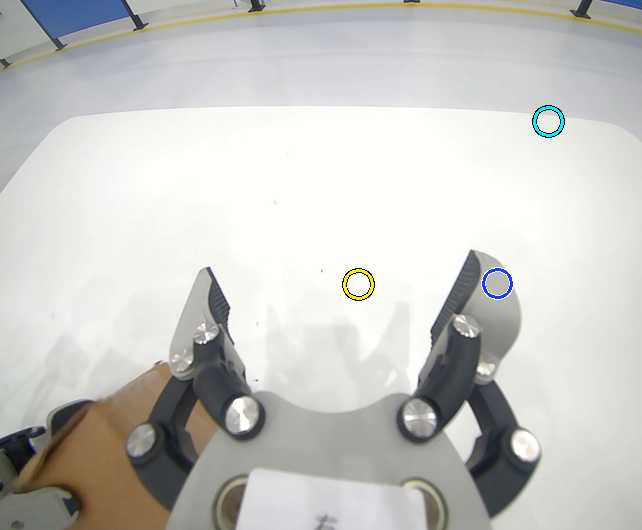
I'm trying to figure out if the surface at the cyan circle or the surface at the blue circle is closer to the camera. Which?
surface at the blue circle

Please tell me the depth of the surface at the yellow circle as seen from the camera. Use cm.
23.3

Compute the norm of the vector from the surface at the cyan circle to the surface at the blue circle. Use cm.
39.0

